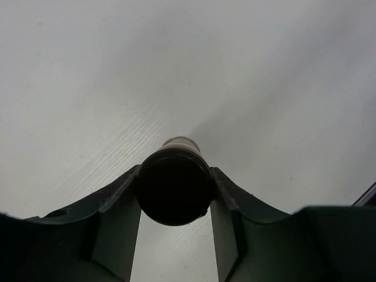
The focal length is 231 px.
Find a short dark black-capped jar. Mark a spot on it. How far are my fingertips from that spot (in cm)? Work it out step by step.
Where the fingertips would meet: pixel (177, 171), depth ≈ 14.9 cm
Short dark black-capped jar: pixel (175, 189), depth ≈ 12.1 cm
Ahead = object depth − fingertip depth = 12.1 − 14.9 = -2.8 cm
Right of the fingertips ≈ 0.0 cm
Down from the fingertips ≈ 0.7 cm
Distance = √(ahead² + right² + down²) = √((-2.8)² + 0.0² + 0.7²) = 2.9 cm
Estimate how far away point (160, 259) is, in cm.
30.9
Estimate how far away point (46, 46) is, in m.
0.29
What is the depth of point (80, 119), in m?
0.30
